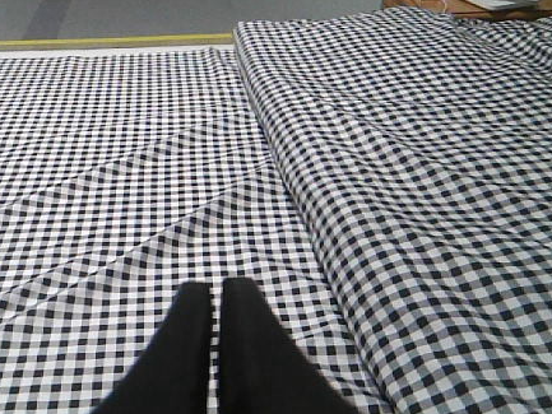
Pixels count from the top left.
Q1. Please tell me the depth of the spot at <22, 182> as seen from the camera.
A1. From where the picture was taken, the spot at <22, 182> is about 0.964 meters away.

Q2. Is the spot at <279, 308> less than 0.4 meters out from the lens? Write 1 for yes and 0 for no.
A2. 0

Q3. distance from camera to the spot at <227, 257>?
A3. From where the picture was taken, the spot at <227, 257> is about 0.834 meters away.

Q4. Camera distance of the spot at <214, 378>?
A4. The depth of the spot at <214, 378> is 0.105 meters.

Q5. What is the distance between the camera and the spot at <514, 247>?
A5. Seen from the camera, the spot at <514, 247> lies at a depth of 0.705 meters.

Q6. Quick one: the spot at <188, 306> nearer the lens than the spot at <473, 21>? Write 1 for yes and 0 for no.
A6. 1

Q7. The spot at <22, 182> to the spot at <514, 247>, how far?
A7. The actual distance between the spot at <22, 182> and the spot at <514, 247> is close to 0.705 meters.

